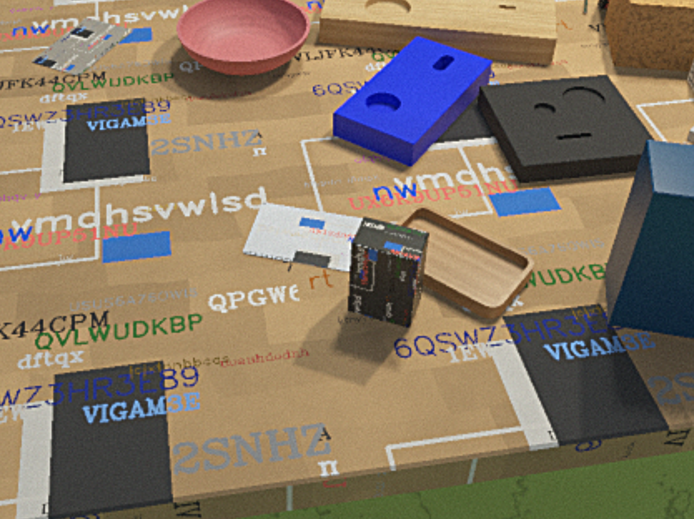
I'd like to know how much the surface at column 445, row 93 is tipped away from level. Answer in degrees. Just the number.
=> 1
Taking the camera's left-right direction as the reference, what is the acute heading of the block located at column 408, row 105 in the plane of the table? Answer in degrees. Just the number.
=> 58
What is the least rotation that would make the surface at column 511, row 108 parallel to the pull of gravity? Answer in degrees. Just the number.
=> 90
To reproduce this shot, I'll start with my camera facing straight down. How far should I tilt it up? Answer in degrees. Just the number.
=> 44
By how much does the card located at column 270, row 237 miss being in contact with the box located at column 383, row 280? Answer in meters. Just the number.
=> 0.01
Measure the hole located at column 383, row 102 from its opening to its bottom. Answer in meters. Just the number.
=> 0.01
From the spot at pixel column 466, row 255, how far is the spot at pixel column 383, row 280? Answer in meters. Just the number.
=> 0.09
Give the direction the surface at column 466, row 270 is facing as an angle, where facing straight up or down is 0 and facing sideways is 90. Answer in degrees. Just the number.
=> 0
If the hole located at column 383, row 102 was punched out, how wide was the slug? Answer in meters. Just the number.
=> 0.03
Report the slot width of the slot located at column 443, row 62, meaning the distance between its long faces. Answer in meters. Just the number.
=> 0.01
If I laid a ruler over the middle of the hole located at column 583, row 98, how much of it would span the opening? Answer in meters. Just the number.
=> 0.03
